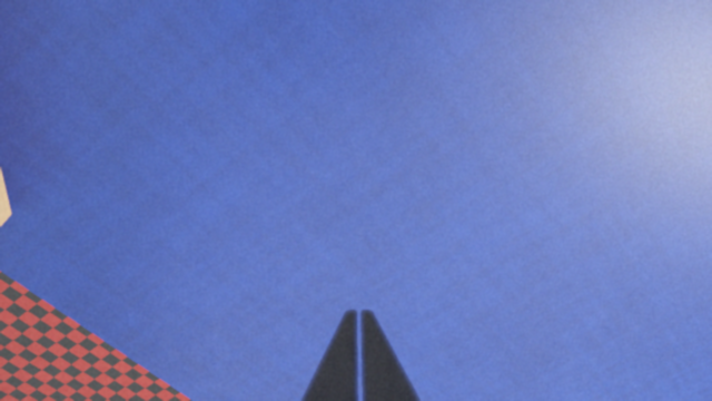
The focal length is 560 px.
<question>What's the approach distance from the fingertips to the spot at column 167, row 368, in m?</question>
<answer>Roughly 0.116 m.</answer>
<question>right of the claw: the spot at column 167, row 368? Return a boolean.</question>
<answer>false</answer>
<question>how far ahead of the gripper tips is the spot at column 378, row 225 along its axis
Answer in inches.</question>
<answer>Close to 4.7 in.</answer>
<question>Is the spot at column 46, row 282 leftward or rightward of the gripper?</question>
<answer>I'm going with left.</answer>
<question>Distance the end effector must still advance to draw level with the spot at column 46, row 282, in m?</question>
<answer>I'd say 0.114 m.</answer>
